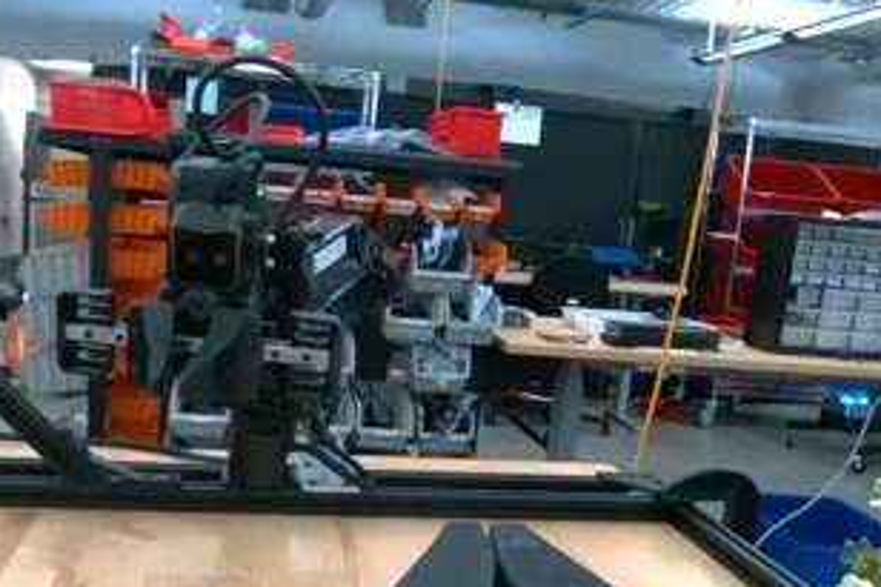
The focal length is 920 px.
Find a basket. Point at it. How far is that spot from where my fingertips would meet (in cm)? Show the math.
Where the fingertips would meet: at (478, 551), depth ≈ 10.9 cm
Basket: at (104, 107), depth ≈ 241.1 cm
Ahead = object depth - fingertip depth = 241.1 - 10.9 = 230.2 cm
Right of the fingertips ≈ -76.3 cm
Down from the fingertips ≈ -77.6 cm
Distance = sqrt(ahead^2 + right^2 + down^2) = sqrt(230.2^2 + (-76.3)^2 + (-77.6)^2) = 254.6 cm
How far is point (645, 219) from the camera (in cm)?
404.7
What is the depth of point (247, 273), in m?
0.62
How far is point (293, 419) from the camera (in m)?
0.75
